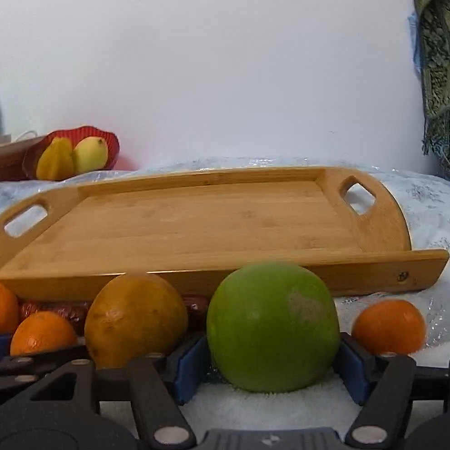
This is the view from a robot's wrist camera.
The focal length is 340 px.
Distance between the orange at pixel [390, 327] and the green fruit at pixel [272, 323] please
Use centimeters.
6.0cm
Width across the green fruit at pixel [272, 323], please. Use centimeters.
4.6cm
What's the distance from my viewpoint to the orange at pixel [390, 327], in centimeters?
13.7cm
